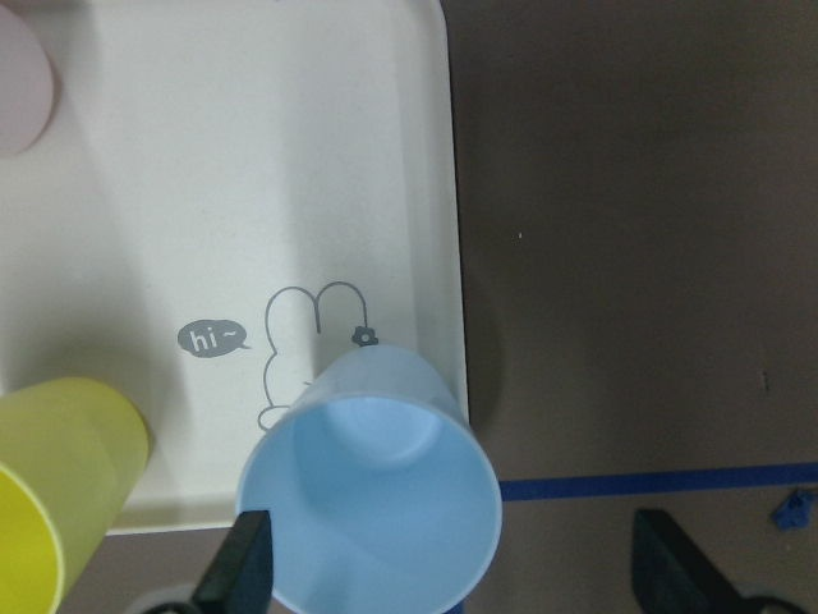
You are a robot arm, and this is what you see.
If the hand keeps moving straight where it points, how far until the fingertips are level with the cup at pixel x=72, y=435?
Answer: Approximately 4.1 cm
need to line the fingers up with the cup at pixel x=72, y=435, which way, left or right?
Answer: Left
Tell me whether the hand should shift up or down, as the wrist camera sees it, to point at the cup at pixel x=72, y=435.
Answer: Up
